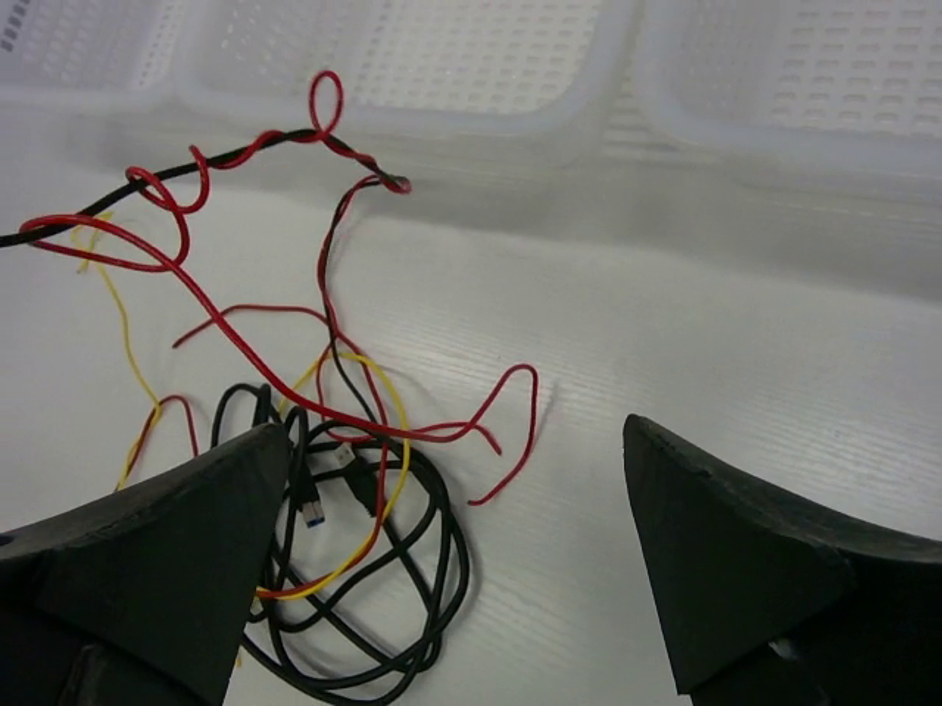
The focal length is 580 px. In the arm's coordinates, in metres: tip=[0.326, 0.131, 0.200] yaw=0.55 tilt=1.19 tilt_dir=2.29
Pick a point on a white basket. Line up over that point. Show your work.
White basket: at (462, 74)
Spot straight below the gripper: (597, 479)
Error right in the picture ≈ -0.066 m
Error up in the picture ≈ 0.262 m
Picture right, in the arm's axes = (cos(yaw), sin(yaw)) = (cos(0.55), sin(0.55)) = (0.853, 0.523)
Picture up, in the arm's axes = (-sin(yaw), cos(yaw)) = (-0.523, 0.853)
Move = error right × picture right + error up × picture up = -0.066 × (0.853, 0.523) + 0.262 × (-0.523, 0.853) = (-0.193, 0.189) m
Goal = tip + move = (0.326, 0.131) + (-0.193, 0.189) = (0.133, 0.320) m
Length of the move = √((-0.193)² + 0.189²) = 0.270 m
Lined up before the move (within 0.02 m)? 0.270 ≥ 0.02, so no
